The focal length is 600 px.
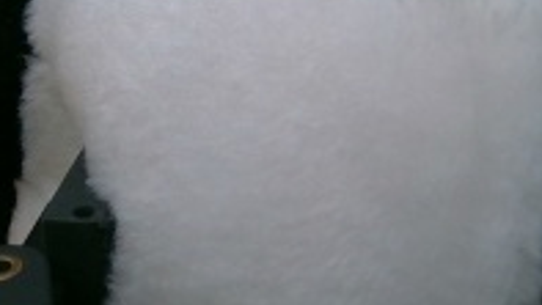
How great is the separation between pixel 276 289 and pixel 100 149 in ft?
0.09

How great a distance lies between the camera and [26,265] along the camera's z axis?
0.07 meters

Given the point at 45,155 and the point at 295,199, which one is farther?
the point at 45,155

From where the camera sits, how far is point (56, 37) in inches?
3.27

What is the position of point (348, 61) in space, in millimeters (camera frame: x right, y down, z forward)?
(9, -11, 70)

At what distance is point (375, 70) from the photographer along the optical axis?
70 mm

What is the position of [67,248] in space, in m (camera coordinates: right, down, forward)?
(-0.025, 0.012, 0.071)

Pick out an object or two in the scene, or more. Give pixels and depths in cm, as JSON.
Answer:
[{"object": "white plush", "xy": [331, 144], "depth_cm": 7.0}]

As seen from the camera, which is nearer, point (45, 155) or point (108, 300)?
point (108, 300)

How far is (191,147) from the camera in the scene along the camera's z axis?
0.07 metres

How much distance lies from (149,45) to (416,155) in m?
0.04

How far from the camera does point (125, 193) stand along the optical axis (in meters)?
0.07

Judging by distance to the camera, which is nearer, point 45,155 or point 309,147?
point 309,147

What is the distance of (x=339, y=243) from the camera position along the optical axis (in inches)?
2.73

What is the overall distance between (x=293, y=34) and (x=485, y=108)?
0.081 feet

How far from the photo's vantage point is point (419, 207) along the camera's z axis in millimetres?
71

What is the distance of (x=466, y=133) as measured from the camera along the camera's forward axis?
0.07 metres
